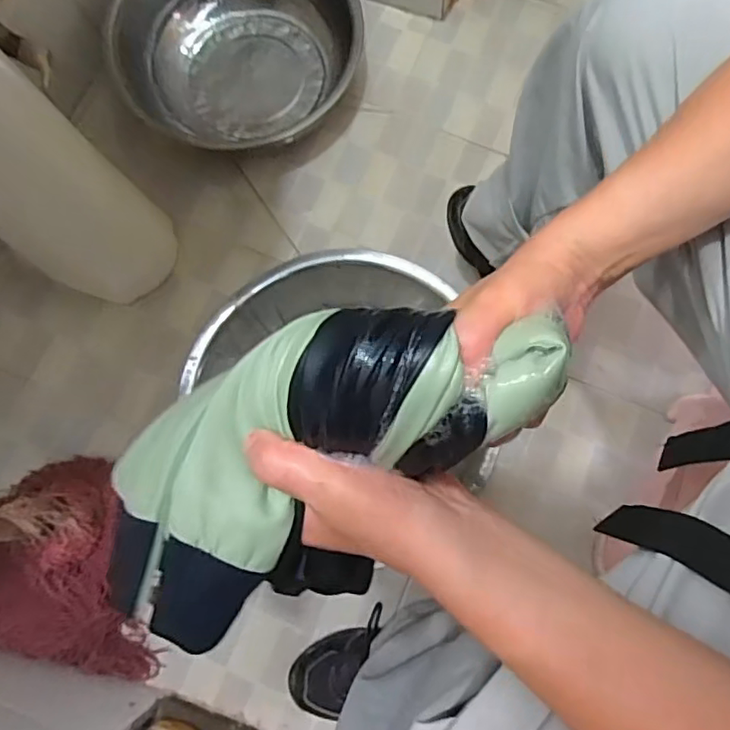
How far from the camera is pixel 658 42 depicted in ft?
1.228

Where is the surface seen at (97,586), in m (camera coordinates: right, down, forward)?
(-0.313, 0.264, 0.773)

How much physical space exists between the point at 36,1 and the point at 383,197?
528 millimetres

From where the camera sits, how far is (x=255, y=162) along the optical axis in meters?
0.956

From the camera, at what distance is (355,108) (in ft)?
3.098

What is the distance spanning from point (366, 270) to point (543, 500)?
402 millimetres

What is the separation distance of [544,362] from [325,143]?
755 mm

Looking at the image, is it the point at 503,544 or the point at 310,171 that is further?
the point at 310,171

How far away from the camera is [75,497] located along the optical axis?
75.0 cm

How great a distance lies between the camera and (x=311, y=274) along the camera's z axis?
30.61 inches

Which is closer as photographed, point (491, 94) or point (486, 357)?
point (486, 357)

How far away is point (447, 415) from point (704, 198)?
0.198 metres

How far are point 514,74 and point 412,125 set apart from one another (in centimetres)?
18.9

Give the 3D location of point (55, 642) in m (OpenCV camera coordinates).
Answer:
(-0.357, 0.325, 0.770)

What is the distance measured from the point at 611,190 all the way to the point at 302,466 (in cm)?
23.9

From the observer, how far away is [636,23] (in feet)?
1.236

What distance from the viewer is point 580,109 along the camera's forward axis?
0.427 m

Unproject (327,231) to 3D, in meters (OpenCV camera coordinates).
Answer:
(-0.052, -0.204, 0.907)

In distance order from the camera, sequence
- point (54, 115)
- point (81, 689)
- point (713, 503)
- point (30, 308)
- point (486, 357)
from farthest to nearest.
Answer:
point (30, 308), point (81, 689), point (54, 115), point (713, 503), point (486, 357)

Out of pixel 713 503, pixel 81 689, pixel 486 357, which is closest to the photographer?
pixel 486 357

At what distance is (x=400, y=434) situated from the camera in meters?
0.307

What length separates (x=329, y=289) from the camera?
80.1cm

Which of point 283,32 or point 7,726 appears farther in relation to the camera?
point 283,32
